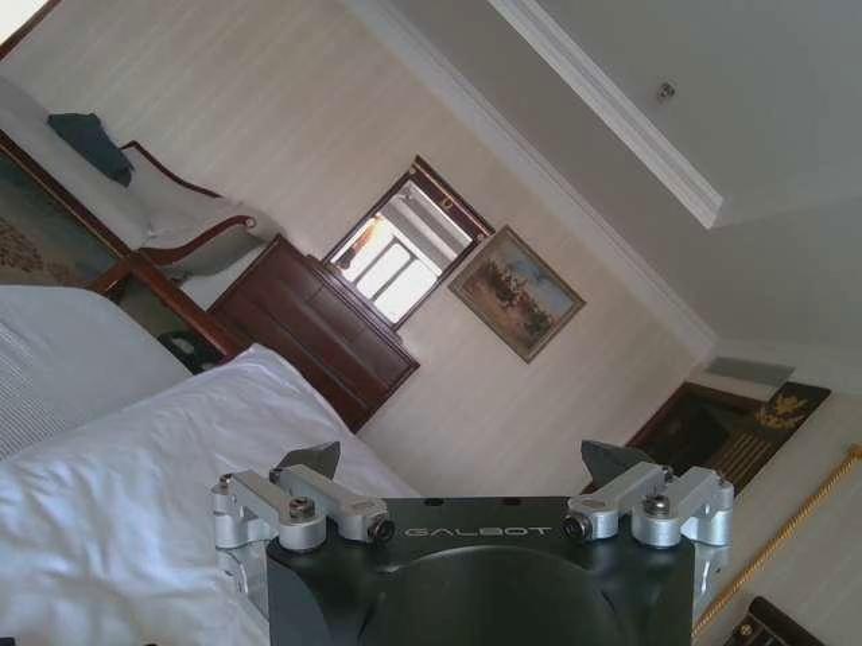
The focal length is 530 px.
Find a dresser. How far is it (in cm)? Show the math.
Pixel: (313, 338)
Opposite edges: (247, 271), (387, 399)
Span in pixels = sqrt((387 - 247)^2 + (399 - 271)^2) = 190 px
Real span: about 113.3 cm
Depth = focal length * real span / span in pixels = 530 * 113.3 / 190 = 316.0 cm
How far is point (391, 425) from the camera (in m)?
3.721
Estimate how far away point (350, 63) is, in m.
3.560
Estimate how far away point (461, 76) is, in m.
3.512
